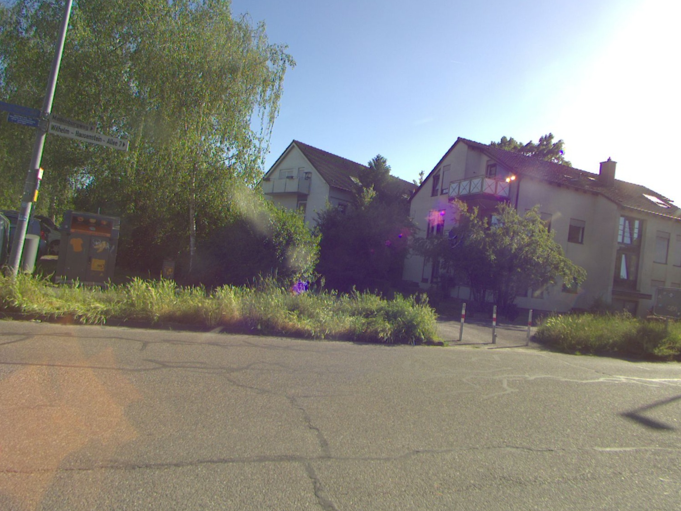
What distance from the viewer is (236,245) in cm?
1355

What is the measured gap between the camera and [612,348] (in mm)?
12608

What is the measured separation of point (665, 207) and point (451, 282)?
15388mm

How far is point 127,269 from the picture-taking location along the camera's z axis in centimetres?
1648

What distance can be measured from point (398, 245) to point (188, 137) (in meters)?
11.8

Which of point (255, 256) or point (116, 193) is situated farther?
point (116, 193)

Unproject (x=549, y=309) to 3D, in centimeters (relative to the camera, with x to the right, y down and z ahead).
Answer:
(1175, 290, 2476)

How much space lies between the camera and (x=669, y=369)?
11117 millimetres

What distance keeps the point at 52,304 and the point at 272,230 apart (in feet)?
21.2

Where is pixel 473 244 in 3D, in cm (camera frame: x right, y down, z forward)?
(664, -53, 2223)

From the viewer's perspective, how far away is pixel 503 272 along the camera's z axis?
2377 centimetres

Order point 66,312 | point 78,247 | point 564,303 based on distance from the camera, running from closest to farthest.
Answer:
point 66,312
point 78,247
point 564,303

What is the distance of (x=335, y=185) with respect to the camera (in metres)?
35.0

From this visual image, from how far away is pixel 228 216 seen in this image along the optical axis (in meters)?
15.1

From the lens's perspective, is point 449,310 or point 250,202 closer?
point 250,202

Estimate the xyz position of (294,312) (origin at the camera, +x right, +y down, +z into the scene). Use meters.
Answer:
(-1.06, 1.26, 10.30)

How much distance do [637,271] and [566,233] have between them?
4.92 m

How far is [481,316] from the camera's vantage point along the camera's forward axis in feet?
61.3

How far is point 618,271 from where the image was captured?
87.8 feet

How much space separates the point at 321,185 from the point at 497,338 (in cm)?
2486

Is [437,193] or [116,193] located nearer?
[116,193]

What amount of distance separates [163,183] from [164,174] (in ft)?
0.84

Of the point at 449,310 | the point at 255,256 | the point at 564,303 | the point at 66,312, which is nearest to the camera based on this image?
the point at 66,312
